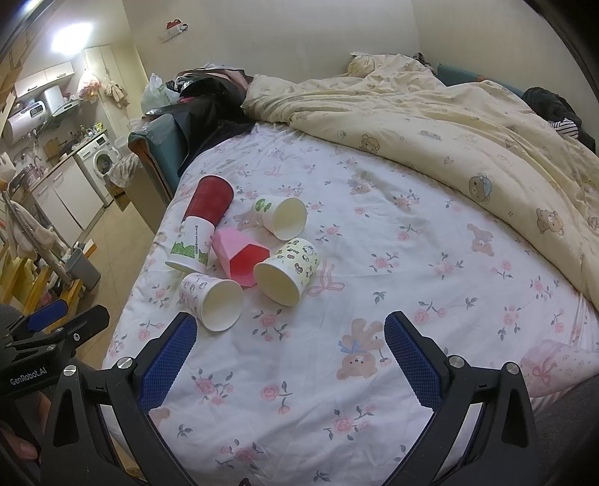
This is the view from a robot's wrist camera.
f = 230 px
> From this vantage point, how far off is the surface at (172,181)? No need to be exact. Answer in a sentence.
The distance between the camera and the surface at (172,181) comes out to 24in.
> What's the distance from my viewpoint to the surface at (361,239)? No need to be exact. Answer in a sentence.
The camera sees the surface at (361,239) at a depth of 14in.
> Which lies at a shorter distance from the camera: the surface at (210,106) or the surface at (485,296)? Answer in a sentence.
Looking at the surface at (210,106) and the surface at (485,296), what sits nearer the lens is the surface at (485,296).
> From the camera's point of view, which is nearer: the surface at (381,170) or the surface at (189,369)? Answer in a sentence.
For the surface at (381,170) versus the surface at (189,369), closer to the camera is the surface at (189,369).
